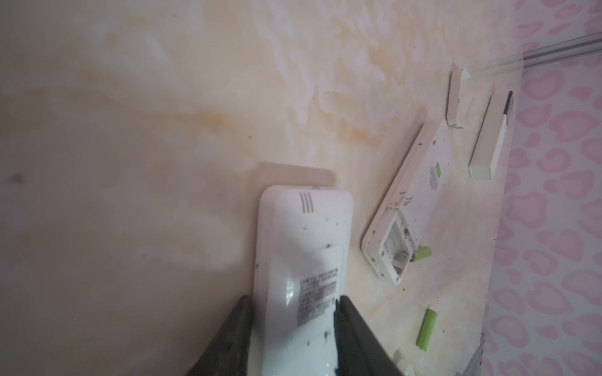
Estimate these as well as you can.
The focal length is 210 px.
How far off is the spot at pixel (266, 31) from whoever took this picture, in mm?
90
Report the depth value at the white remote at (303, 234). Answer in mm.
93
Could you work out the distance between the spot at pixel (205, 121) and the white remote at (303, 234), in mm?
58
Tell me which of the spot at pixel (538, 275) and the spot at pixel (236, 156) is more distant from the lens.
spot at pixel (538, 275)
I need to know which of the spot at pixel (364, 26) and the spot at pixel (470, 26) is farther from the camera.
spot at pixel (470, 26)
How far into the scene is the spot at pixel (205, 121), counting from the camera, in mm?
79
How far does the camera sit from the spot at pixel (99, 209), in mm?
63
